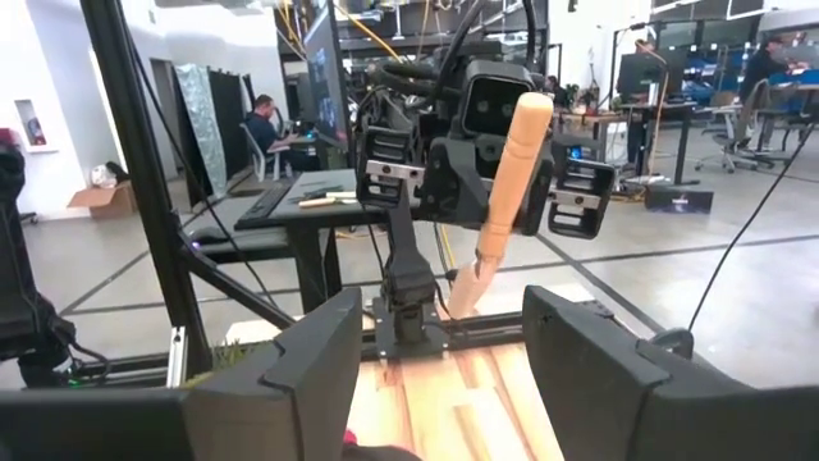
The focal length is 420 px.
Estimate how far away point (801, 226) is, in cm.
346.1
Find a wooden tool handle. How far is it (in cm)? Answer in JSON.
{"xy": [532, 110], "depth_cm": 19.1}
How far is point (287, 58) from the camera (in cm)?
546.0
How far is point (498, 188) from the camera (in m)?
0.22
